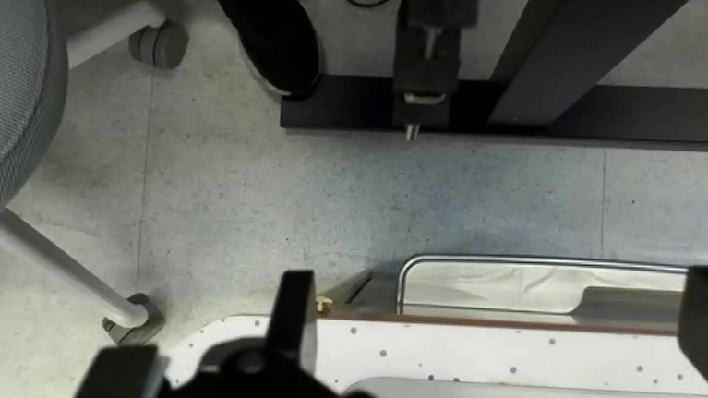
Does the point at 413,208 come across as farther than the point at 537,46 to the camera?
Yes

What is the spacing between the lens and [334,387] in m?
0.319

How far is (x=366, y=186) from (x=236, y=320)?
56.1 centimetres

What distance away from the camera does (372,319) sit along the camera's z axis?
1.065 feet

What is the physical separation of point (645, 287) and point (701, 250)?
1.530 ft

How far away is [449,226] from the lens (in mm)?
863

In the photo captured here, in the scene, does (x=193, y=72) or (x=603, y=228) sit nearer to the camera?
(x=603, y=228)

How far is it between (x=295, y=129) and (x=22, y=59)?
422 mm

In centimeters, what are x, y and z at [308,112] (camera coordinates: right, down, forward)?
(-5.6, -10.9, 86.0)

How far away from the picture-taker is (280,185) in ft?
2.923

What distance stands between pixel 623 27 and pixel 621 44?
0.046 metres

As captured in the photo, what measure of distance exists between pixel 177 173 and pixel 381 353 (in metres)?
0.646

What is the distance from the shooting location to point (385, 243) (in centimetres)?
87.0

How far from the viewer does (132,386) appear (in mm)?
106

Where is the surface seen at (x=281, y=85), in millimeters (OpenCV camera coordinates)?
(-91, -142, 858)

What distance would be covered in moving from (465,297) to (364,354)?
0.140 meters

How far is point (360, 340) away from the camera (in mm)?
320

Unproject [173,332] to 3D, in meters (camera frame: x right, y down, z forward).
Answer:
(-0.235, 0.175, 0.891)

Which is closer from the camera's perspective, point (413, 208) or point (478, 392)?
point (478, 392)

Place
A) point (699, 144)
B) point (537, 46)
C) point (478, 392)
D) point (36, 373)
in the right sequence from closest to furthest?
point (478, 392) < point (537, 46) < point (699, 144) < point (36, 373)

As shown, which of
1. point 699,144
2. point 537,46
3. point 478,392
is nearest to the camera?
point 478,392

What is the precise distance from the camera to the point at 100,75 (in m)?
0.931

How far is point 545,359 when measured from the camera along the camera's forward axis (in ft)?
1.024
